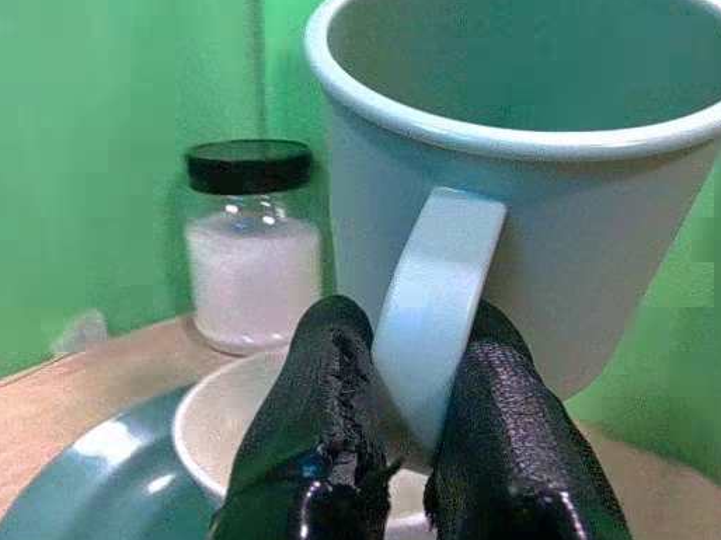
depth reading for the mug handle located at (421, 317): 3 in.
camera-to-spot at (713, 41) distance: 4 in.
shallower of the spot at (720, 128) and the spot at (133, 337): The spot at (720, 128).
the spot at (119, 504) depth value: 11 in.
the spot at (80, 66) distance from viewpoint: 16 in.
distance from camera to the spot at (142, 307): 19 in.
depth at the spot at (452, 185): 3 in.
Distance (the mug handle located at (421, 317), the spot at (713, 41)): 3 in.
